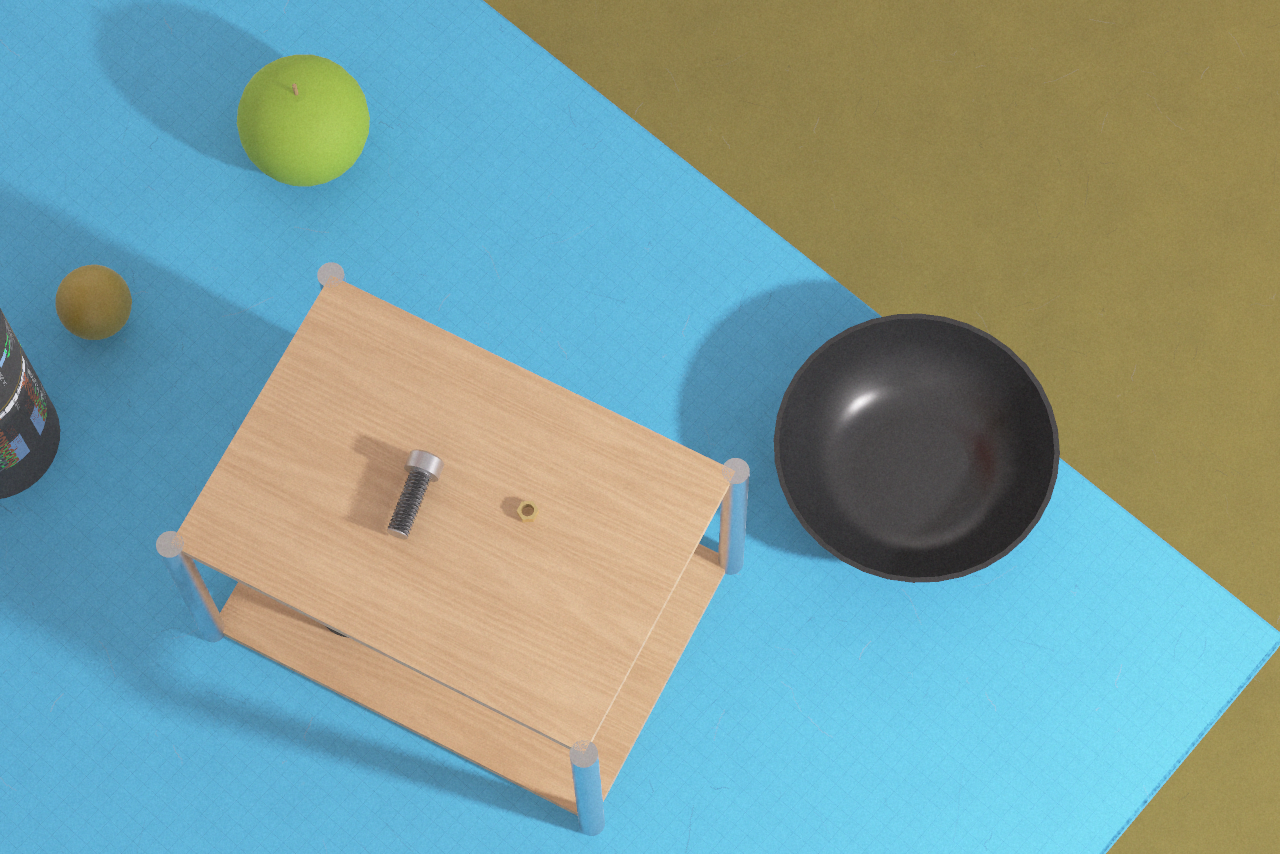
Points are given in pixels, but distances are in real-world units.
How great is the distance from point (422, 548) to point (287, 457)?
85mm

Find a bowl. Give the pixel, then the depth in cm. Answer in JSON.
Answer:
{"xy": [916, 448], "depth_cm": 173.5}

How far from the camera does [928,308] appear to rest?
2.50 metres

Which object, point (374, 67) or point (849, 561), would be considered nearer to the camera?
point (849, 561)

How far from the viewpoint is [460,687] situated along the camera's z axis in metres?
1.53

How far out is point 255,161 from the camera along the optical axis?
176.3 centimetres

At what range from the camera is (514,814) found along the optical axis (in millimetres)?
1670

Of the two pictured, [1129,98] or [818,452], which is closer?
[818,452]

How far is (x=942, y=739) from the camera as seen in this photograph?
1.68m

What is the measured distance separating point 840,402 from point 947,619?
0.14 meters

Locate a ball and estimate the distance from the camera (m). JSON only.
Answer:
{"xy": [93, 302], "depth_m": 1.731}

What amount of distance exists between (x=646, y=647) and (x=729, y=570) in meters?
0.06

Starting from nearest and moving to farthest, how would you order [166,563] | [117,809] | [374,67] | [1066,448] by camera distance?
[166,563] → [117,809] → [374,67] → [1066,448]

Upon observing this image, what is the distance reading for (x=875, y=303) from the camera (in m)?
2.50

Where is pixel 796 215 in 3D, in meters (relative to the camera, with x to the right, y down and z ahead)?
(0.128, -0.173, 2.524)

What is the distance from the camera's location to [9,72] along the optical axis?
71.87 inches

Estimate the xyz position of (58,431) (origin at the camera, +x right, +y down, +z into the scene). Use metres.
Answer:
(-0.328, 0.003, 1.743)

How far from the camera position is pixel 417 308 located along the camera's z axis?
177.1 cm

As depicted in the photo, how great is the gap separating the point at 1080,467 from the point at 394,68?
83.2cm
